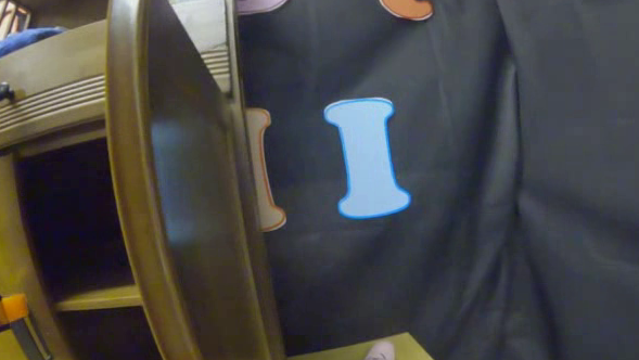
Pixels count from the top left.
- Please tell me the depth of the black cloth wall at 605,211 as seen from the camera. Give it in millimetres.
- Roughly 613 mm
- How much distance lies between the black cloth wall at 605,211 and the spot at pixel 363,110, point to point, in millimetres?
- Roughly 641 mm
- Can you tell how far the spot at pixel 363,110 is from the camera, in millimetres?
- Roughly 784 mm
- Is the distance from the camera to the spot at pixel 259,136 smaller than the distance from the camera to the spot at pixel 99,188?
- No
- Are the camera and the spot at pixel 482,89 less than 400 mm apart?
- No
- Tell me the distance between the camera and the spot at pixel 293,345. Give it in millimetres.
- Roughly 764 mm
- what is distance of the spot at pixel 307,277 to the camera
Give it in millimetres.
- Roughly 763 mm
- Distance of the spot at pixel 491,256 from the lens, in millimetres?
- Roughly 870 mm
